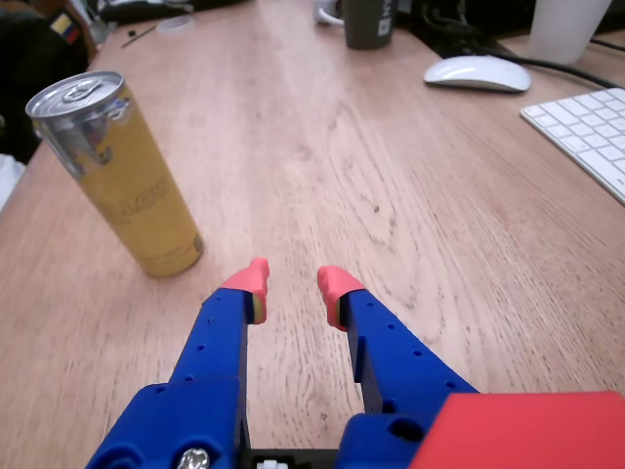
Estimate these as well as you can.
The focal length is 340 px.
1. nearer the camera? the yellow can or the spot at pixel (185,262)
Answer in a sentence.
The yellow can and the spot at pixel (185,262) differ in depth, and the closer of them is the yellow can.
